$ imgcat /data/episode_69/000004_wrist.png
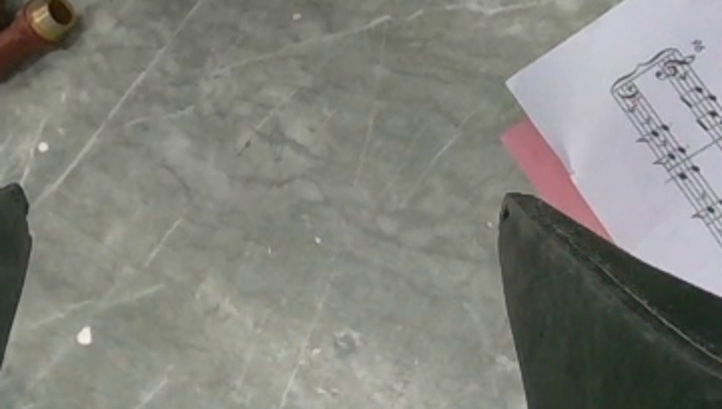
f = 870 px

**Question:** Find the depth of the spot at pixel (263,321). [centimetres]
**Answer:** 35.5 centimeters

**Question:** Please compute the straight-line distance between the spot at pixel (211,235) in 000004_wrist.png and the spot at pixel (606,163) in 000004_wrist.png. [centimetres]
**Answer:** 17.5 centimeters

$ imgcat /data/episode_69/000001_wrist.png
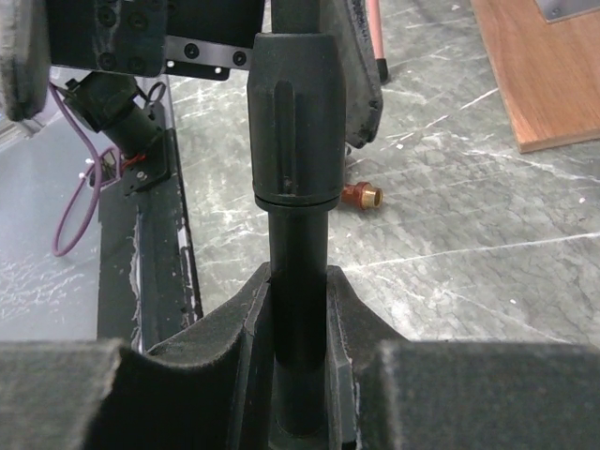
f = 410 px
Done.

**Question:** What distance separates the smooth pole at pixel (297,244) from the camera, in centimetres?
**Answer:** 10.6 centimeters

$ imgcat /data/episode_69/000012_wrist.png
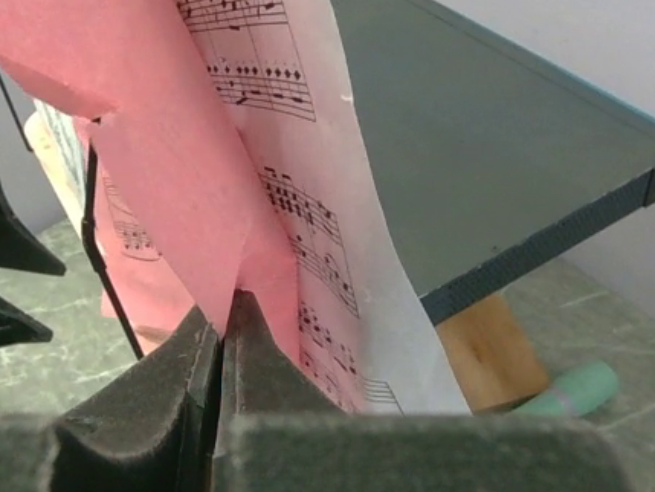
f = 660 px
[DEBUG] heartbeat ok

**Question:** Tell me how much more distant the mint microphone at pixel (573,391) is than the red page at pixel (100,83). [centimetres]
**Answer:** 61.8 centimeters

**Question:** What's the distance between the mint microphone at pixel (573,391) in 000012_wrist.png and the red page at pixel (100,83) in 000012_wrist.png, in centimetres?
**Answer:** 70.3 centimeters

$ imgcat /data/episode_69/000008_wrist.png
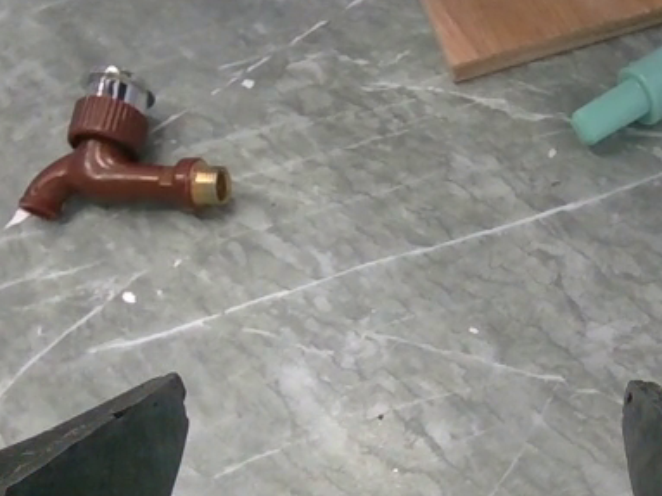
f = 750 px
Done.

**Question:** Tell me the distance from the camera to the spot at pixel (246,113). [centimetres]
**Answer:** 43.7 centimeters

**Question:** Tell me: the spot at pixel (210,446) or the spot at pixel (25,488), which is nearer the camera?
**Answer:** the spot at pixel (25,488)

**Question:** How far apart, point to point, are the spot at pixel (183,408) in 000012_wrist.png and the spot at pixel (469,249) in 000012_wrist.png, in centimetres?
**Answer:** 42.9 centimeters

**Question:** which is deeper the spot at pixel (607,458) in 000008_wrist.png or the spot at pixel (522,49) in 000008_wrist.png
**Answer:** the spot at pixel (522,49) in 000008_wrist.png

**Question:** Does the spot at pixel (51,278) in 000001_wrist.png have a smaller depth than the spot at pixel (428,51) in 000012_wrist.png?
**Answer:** yep

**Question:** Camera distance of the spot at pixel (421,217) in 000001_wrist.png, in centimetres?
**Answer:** 37.3 centimeters

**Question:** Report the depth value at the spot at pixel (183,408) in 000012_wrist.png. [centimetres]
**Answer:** 7.9 centimeters

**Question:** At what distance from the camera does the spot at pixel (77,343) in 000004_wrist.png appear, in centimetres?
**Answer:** 41.6 centimeters

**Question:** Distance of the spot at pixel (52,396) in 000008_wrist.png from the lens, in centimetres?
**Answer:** 36.9 centimeters

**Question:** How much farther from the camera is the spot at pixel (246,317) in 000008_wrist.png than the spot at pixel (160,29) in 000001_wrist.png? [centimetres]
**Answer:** 21.6 centimeters

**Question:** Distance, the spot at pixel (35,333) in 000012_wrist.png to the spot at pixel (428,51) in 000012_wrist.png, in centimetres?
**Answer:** 46.8 centimeters

